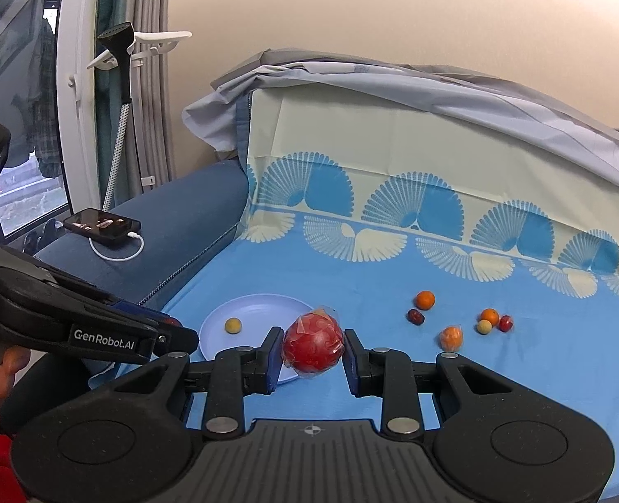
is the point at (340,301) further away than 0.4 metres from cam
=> Yes
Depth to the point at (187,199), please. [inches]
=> 25.0 inches
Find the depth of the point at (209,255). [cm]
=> 67.3 centimetres
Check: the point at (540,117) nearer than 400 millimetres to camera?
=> No
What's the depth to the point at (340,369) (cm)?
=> 42.1 centimetres
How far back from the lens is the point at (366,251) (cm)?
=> 73.1 centimetres
